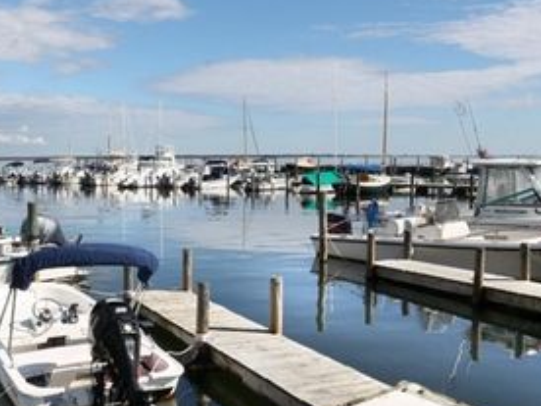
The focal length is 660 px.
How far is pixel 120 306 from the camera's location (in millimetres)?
8969

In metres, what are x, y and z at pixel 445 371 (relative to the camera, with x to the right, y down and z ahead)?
(3.21, 3.24, 13.44)

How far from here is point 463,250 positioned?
73.3ft

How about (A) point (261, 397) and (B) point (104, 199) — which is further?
(B) point (104, 199)

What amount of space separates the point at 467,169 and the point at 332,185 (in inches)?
781

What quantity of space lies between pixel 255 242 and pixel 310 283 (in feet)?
35.7

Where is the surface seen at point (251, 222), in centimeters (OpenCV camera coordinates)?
(-144, 131, 4286)

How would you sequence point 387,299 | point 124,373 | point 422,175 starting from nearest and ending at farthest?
point 124,373
point 387,299
point 422,175

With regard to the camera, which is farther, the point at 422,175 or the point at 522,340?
the point at 422,175

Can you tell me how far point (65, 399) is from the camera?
8948mm

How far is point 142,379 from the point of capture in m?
9.15

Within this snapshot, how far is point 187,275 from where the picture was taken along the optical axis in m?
17.0

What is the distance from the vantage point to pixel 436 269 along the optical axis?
67.8ft

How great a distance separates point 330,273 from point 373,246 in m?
2.36

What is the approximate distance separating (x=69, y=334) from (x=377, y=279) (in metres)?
12.9

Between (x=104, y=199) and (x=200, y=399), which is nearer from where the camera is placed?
(x=200, y=399)

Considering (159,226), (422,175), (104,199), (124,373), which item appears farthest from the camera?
(422,175)

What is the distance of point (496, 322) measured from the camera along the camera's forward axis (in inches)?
674

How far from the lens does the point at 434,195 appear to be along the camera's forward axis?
72.0m

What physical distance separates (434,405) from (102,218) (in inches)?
1550

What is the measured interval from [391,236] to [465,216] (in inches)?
117

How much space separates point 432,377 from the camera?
1302 centimetres

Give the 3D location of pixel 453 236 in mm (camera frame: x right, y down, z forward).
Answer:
(5802, 1155, 23522)
